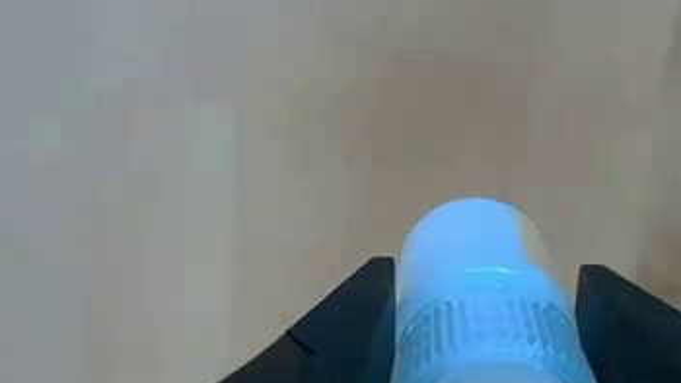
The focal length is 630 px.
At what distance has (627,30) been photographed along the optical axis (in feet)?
0.654

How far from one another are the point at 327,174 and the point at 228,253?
0.150 feet

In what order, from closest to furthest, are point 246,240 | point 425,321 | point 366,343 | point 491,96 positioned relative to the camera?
point 366,343 < point 425,321 < point 491,96 < point 246,240

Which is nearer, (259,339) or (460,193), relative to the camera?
(460,193)

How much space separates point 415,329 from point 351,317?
0.057 feet

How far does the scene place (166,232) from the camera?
0.760ft

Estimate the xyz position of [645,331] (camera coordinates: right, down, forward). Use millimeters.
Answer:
(37, 17, 73)

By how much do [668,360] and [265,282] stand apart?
17.9 cm

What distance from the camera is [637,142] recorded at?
0.682 ft

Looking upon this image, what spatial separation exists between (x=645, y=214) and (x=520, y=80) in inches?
2.65

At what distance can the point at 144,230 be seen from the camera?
23.2 cm

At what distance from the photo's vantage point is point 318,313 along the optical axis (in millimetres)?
83

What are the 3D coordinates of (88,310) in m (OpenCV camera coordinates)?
(-0.088, 0.042, 0.241)

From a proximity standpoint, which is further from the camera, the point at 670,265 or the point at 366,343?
the point at 670,265

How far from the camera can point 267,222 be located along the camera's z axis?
0.227m

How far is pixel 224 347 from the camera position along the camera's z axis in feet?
0.788

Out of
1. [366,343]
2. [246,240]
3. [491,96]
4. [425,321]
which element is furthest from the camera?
[246,240]

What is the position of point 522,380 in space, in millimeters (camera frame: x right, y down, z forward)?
(25, 26, 83)

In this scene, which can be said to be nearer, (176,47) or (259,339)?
(176,47)

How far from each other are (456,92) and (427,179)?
1.26 inches

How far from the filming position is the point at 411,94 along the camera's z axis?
0.695ft

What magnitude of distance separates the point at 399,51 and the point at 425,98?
0.69 inches

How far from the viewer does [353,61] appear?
0.693ft
